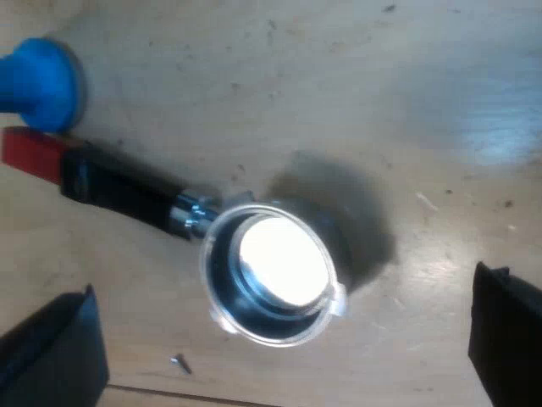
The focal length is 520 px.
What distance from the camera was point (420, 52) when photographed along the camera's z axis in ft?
0.644

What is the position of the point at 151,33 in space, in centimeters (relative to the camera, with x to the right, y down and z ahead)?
(-6.2, -8.8, 25.5)

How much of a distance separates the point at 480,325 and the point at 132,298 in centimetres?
23.7

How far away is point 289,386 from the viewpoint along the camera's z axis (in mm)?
261

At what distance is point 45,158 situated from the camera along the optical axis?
0.273 metres

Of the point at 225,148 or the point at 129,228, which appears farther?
the point at 129,228

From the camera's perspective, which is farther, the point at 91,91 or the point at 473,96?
the point at 91,91

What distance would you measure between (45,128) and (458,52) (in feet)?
0.709

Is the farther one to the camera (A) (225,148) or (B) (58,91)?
(B) (58,91)

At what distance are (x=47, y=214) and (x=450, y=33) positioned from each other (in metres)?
0.256

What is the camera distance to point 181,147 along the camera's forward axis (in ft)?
0.858

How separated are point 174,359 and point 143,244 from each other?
68 mm

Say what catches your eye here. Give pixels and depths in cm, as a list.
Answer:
- screw (181, 364): 29.5 cm
- handle (127, 193): 25.1 cm

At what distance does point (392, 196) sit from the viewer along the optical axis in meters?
0.213

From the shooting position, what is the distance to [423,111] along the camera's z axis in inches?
7.89

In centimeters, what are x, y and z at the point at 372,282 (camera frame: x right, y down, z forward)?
(4.1, 3.1, 22.6)

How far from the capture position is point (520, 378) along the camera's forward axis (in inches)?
3.58

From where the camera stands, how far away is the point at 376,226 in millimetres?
220
